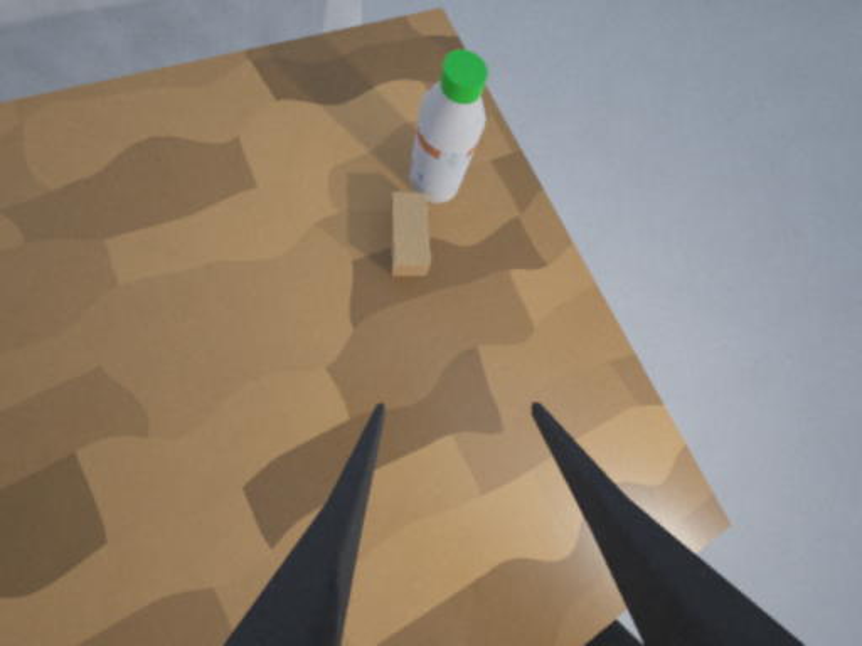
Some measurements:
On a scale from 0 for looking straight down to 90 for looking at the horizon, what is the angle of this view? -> about 15°
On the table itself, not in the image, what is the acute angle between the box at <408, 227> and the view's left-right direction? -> about 87°
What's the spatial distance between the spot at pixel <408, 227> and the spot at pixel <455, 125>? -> about 8.5cm
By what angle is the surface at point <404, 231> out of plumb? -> about 90°
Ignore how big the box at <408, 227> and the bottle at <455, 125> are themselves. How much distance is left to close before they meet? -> about 1.1cm
